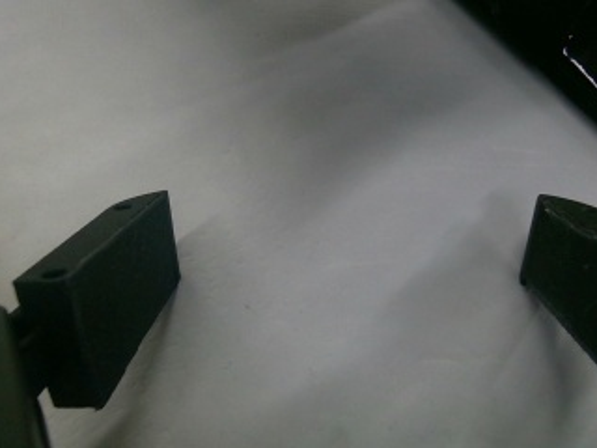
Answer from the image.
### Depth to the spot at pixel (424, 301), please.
Looks like 97 mm.

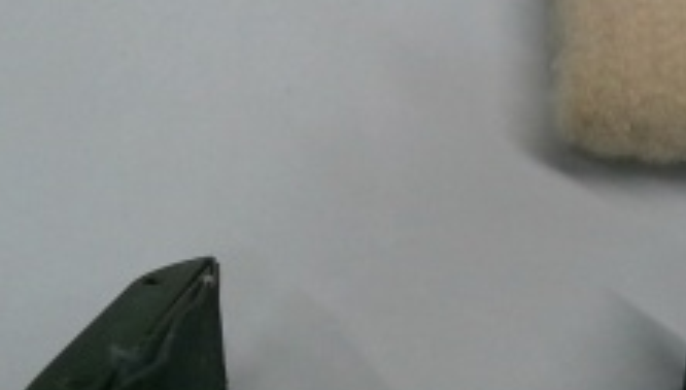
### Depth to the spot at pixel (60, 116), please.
Looks like 142 mm.

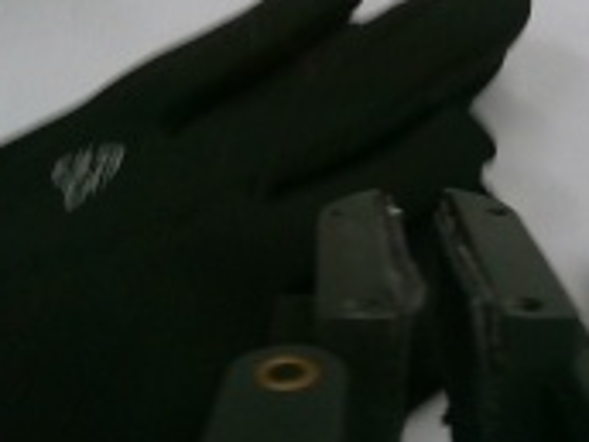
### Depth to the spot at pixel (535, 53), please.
Looks like 193 mm.

